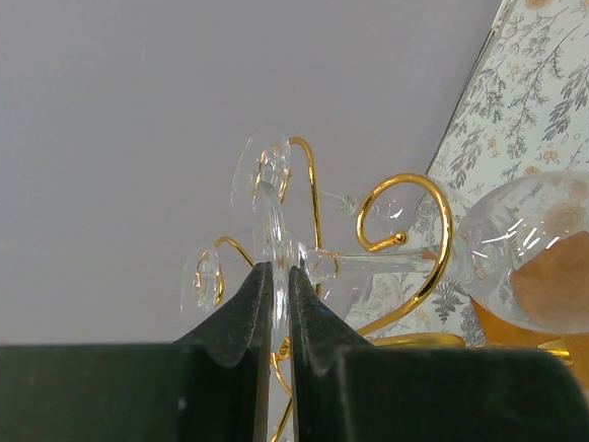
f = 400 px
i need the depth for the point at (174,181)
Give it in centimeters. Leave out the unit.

45.7

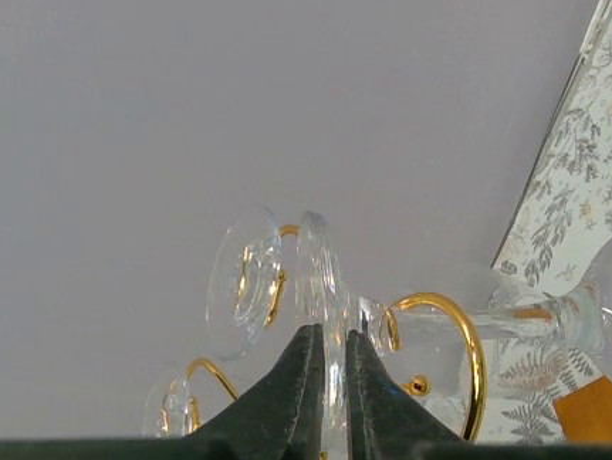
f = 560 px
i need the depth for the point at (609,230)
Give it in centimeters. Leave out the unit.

47.7

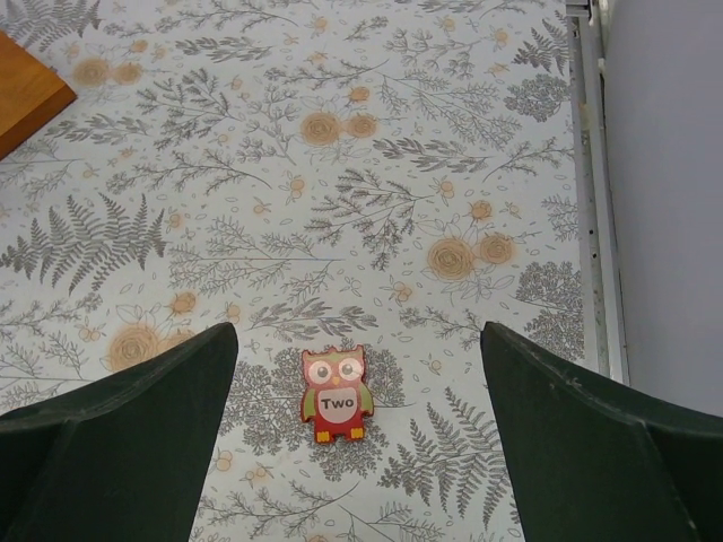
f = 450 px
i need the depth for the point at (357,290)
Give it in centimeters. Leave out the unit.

37.9

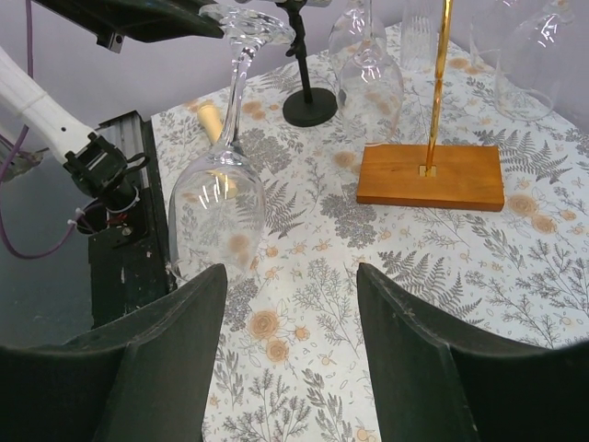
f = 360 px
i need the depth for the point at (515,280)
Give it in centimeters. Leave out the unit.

46.2

